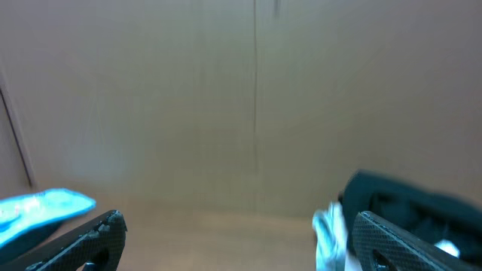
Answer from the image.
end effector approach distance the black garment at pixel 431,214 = 22.2 cm
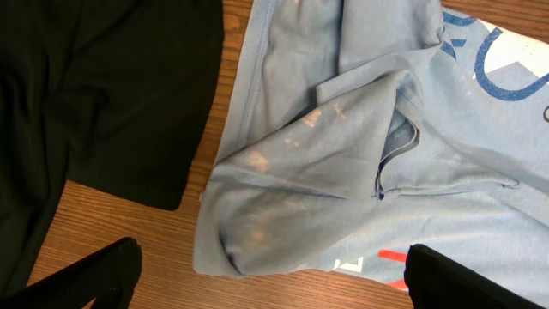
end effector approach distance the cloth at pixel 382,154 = 12.7 cm
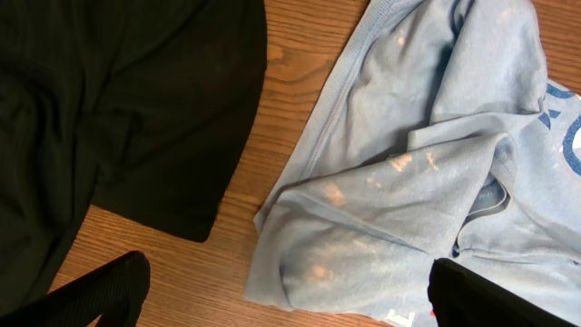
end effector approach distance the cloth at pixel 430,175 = 10.2 cm
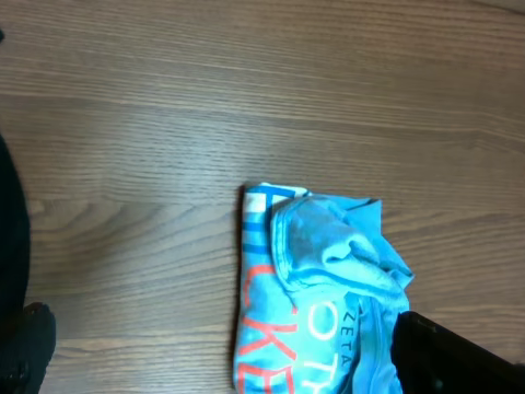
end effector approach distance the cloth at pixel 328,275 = 18.0 cm
